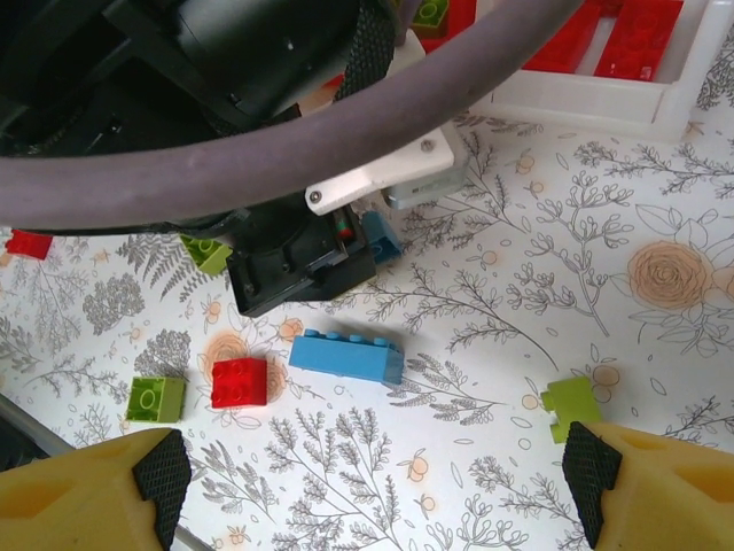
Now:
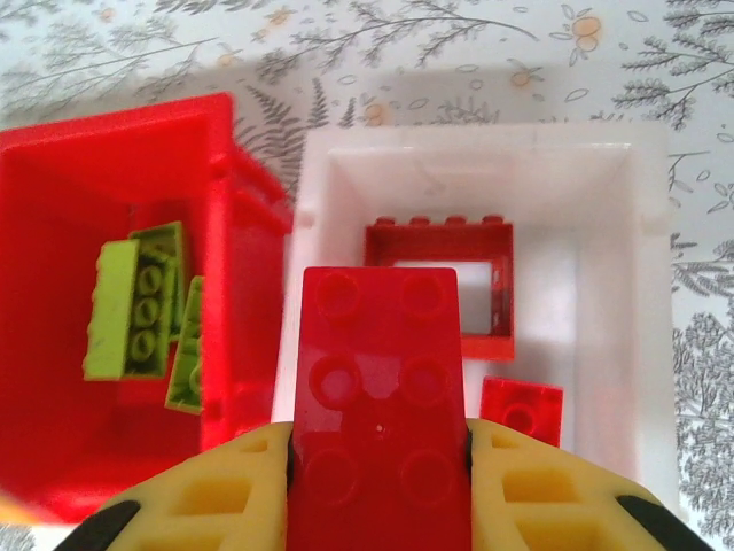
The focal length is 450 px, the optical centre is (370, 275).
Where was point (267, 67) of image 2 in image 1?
out of view
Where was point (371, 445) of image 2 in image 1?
moved
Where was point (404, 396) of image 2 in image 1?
moved
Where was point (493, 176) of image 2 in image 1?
out of view
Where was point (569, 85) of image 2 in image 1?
out of view
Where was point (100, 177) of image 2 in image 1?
out of view
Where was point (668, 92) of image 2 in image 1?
out of view
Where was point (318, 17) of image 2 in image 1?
out of view
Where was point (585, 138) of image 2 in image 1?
out of view
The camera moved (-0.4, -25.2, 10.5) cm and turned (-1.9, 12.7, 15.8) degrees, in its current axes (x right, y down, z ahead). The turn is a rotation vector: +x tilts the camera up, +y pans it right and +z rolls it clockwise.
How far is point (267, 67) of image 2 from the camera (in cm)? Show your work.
Same point in image 1: out of view, so can't triangulate
Depth by eye ≈ 27.0 cm
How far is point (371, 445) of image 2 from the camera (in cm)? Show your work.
Same point in image 1: it moved, so can't triangulate
Depth by eye ≈ 7.2 cm
